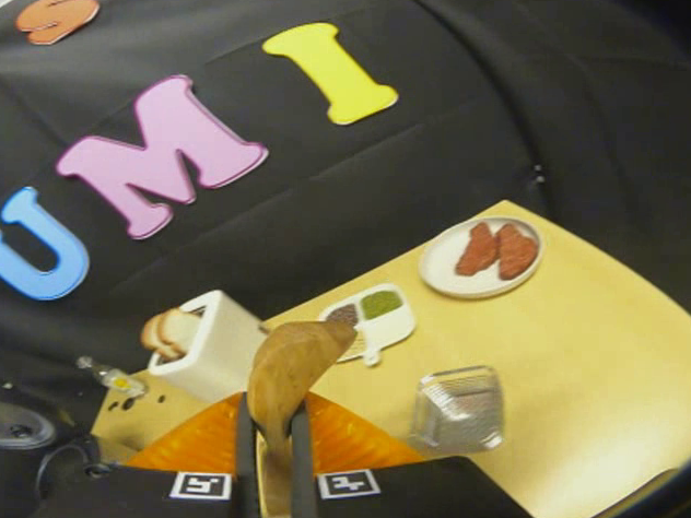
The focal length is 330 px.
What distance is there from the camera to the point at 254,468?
0.250 feet

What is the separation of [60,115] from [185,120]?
10.69 inches

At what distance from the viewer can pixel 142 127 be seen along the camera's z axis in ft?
1.538

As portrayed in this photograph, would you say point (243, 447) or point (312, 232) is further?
point (312, 232)

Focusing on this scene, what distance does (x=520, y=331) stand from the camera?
364 mm

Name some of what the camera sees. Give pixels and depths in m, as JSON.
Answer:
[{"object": "wooden spoon", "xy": [289, 369], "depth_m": 0.114}]

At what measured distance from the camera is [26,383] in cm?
52.8

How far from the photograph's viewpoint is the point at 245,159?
0.564 metres

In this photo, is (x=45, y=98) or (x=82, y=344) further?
(x=82, y=344)

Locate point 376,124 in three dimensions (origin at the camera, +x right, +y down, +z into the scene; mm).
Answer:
(75, -297, 593)

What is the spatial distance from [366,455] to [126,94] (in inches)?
25.92

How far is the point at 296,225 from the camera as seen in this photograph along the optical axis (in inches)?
25.98

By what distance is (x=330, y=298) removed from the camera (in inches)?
24.87

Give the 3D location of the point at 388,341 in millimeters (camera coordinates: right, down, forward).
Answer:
(66, 131, 458)

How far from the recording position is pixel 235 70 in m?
0.468

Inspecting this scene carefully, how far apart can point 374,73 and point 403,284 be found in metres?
0.453

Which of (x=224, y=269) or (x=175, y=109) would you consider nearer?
(x=175, y=109)

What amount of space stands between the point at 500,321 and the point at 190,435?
40.3cm
